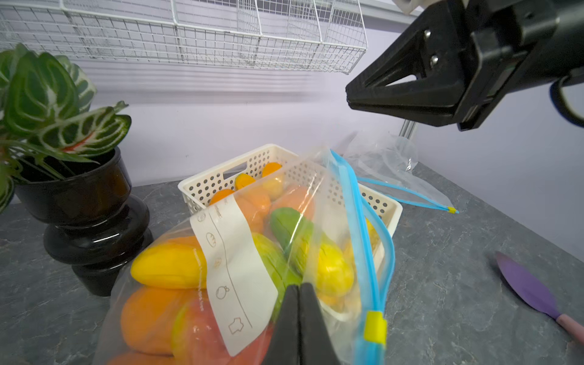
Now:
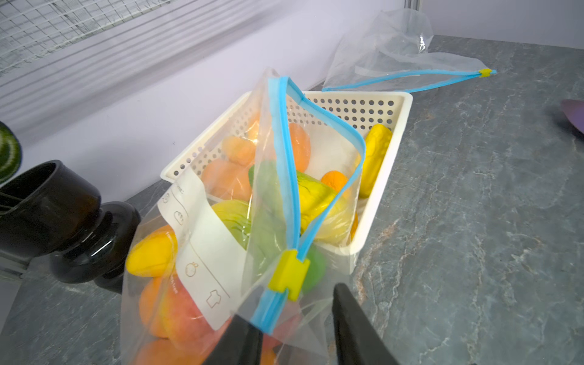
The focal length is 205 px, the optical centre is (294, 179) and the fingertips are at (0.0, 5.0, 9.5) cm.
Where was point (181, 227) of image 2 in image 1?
[213, 249]
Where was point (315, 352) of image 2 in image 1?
out of view
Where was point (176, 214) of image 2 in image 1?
[208, 235]
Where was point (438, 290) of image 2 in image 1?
out of view
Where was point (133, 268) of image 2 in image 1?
[138, 271]
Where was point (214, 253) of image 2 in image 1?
[248, 284]
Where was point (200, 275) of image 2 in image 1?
[229, 300]
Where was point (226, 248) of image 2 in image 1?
[260, 283]
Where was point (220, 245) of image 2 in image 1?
[255, 278]
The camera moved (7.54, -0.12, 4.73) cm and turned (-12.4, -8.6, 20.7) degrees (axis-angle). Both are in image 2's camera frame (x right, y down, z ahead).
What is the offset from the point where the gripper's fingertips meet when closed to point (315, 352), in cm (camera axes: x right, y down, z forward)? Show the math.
Match in image 1: out of view, so can't triangulate
Depth by eye ≈ 20.3 cm
Right of the camera ≈ 2.1 cm
Down from the camera ≈ 16.0 cm
Offset = (right, down, depth) − fingertips = (2.1, 16.0, 20.3) − (0.0, 5.0, 9.5) = (2.1, 11.0, 10.8) cm
Is that point where the fingertips would close? no
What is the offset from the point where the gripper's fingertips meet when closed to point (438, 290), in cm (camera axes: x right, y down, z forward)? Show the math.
Match in image 1: out of view, so can't triangulate
Depth by eye ≈ 21.5 cm
Right of the camera ≈ 15.1 cm
Down from the camera ≈ 10.9 cm
Offset = (right, down, depth) − fingertips = (15.1, 10.9, 21.5) − (0.0, 5.0, 9.5) = (15.1, 5.9, 12.0) cm
Is that point where the fingertips would close? no
